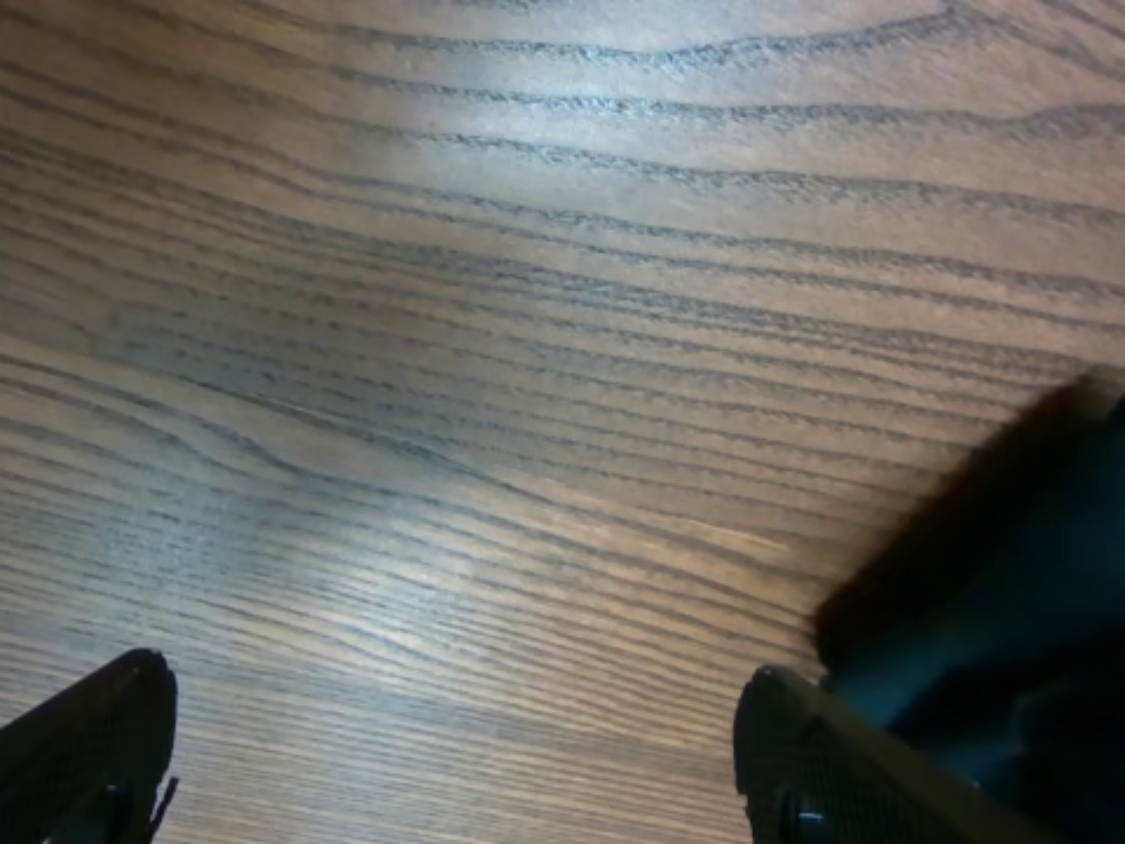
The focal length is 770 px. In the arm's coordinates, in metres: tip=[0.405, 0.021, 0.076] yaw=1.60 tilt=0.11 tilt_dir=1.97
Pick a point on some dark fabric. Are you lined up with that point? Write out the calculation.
Dark fabric: pixel (1034, 678)
Going straight down, the gripper lands at: (421, 422)
Gap right in the image ≈ 0.155 m
Gap up in the image ≈ -0.068 m
Image right, in the arm's axes = (cos(yaw), sin(yaw)) = (cos(1.60), sin(1.60)) = (-0.029, 1.000)
Image up, in the arm's axes = (-sin(yaw), cos(yaw)) = (-1.000, -0.029)
Move = gap right × image right + gap up × image up = 0.155 × (-0.029, 1.000) + (-0.068) × (-1.000, -0.029) = (0.064, 0.157) m
Goal = tip + move = (0.405, 0.021) + (0.064, 0.157) = (0.469, 0.178) m
Length of the move = √(0.064² + 0.157²) = 0.170 m
Lined up (within 0.02 m)? 0.170 ≥ 0.02, so no
